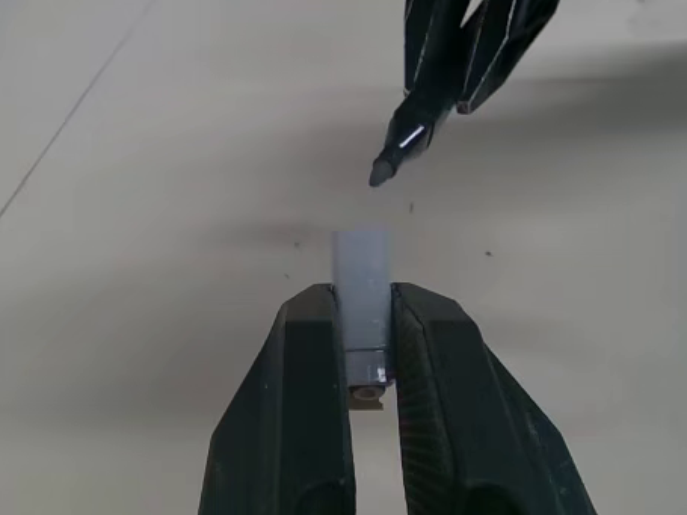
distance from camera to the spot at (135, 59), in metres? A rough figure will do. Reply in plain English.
0.39 m from the camera.
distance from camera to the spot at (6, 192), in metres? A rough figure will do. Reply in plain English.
Roughly 0.28 m from the viewpoint.
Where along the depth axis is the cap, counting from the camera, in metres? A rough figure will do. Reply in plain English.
0.09 m.
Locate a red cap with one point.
I don't see any red cap in this image.
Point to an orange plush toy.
I can't answer that: there isn't an orange plush toy in the photo.
